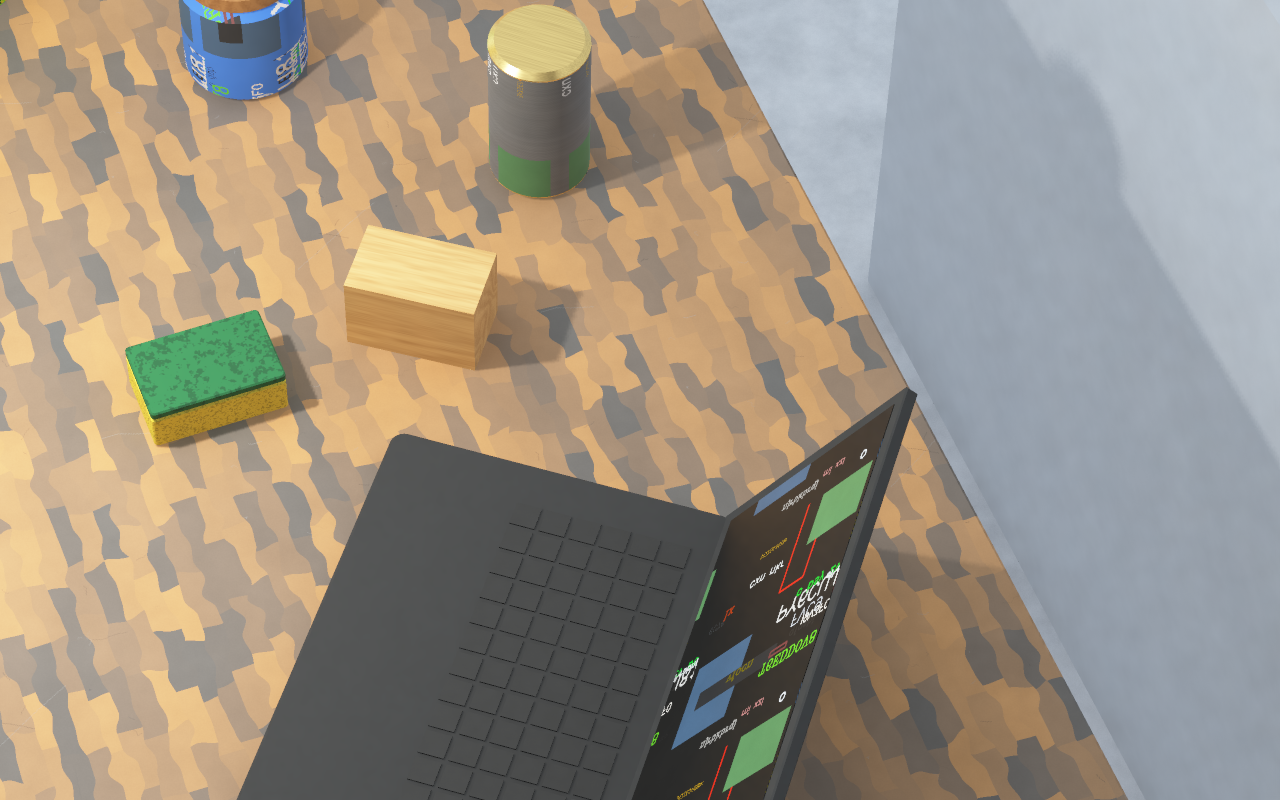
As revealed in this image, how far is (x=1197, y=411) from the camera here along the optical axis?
9.036 ft

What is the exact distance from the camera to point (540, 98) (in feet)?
7.836

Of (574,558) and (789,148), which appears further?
(789,148)

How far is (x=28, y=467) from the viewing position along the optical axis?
2.334 m

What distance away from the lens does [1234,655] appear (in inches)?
111.05

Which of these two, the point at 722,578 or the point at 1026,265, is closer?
the point at 722,578

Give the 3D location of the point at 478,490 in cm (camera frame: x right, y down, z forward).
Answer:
(-9.9, 5.5, 231.6)

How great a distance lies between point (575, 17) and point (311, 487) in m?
0.347

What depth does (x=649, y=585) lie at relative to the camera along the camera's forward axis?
227.6 cm

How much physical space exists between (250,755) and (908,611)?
1.328 feet

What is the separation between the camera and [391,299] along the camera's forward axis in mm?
2350

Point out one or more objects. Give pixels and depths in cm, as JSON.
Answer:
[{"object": "can", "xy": [539, 100], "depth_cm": 239.0}, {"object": "laptop", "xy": [574, 633], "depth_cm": 225.3}]

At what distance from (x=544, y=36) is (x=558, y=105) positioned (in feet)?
0.146

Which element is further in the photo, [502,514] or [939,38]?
[939,38]

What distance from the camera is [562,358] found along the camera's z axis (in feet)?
7.852

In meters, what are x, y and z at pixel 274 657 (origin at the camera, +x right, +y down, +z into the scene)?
(-0.218, 0.154, 2.254)

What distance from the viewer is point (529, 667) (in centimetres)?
223.9

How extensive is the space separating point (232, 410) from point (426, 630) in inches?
8.00
